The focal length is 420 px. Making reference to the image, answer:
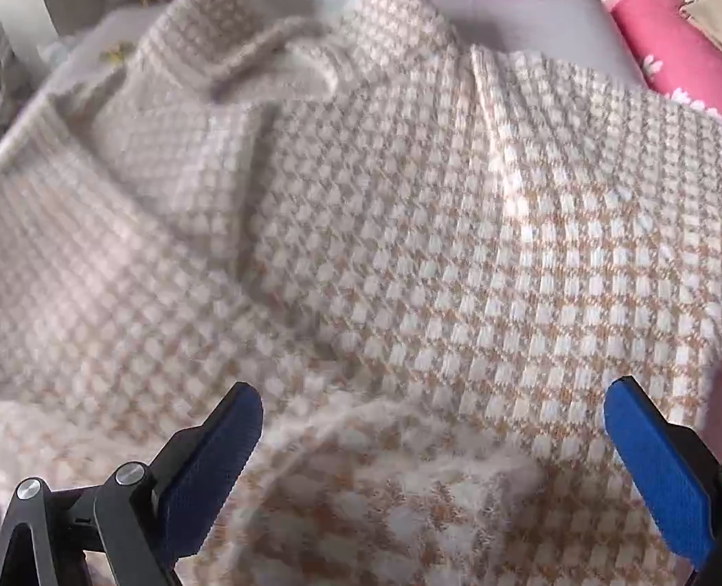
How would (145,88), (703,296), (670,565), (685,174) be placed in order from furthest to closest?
(145,88) → (685,174) → (703,296) → (670,565)

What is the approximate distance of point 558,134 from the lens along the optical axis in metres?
0.180

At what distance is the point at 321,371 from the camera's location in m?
0.152

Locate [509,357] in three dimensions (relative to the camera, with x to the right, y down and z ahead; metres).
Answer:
(0.055, 0.025, 0.150)

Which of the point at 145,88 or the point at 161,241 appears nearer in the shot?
the point at 161,241

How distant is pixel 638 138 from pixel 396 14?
172mm

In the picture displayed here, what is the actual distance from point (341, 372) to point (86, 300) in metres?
0.122

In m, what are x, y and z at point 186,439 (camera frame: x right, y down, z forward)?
(-0.040, 0.033, 0.086)

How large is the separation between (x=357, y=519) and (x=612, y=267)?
135 millimetres

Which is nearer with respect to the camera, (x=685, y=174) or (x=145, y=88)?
(x=685, y=174)

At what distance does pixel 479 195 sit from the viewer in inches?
7.62

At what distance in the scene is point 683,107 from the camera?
6.90 inches

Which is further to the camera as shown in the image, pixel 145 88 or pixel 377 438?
pixel 145 88

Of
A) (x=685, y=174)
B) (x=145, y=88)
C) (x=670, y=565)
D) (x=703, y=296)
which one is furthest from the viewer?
(x=145, y=88)

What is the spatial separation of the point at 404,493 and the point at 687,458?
0.082 meters

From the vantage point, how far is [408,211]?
0.193 metres

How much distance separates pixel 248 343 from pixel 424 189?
0.110 meters

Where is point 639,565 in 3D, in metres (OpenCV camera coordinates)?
(0.093, 0.101, 0.103)

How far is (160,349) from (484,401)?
0.123 metres

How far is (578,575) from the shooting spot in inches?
4.36

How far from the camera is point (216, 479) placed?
0.285 feet

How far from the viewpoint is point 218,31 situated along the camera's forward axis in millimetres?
255

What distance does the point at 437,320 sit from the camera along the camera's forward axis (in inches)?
6.52
